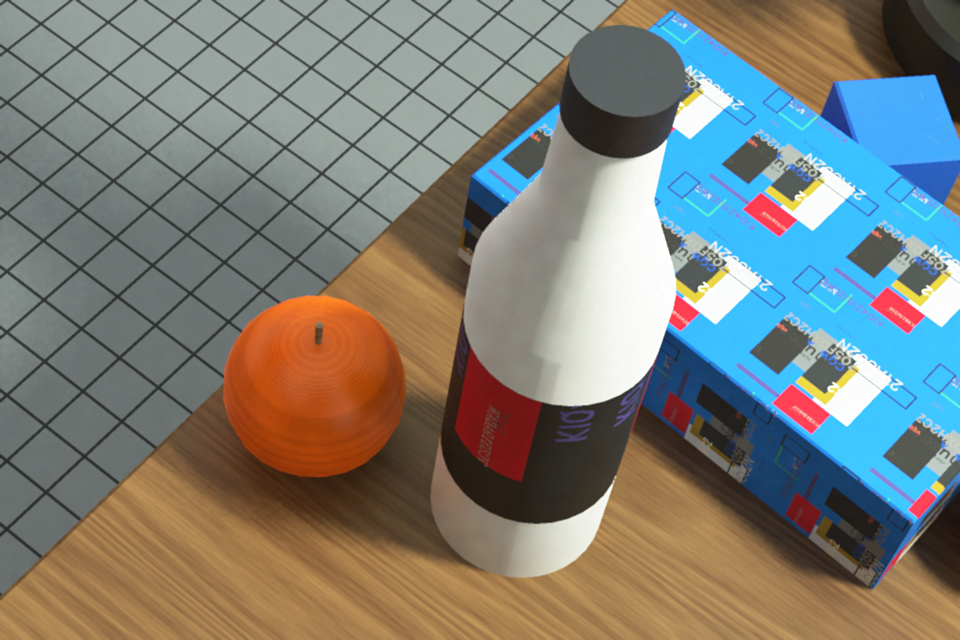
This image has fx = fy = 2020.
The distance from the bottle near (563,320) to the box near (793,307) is 159 millimetres.
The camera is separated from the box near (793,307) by 696 millimetres.
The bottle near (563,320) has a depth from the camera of 562 millimetres.
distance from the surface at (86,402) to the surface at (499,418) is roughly 853 millimetres
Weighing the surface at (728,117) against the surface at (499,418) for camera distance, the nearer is the surface at (499,418).
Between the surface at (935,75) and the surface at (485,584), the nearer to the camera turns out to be the surface at (485,584).
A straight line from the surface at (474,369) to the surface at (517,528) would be 77 millimetres long.
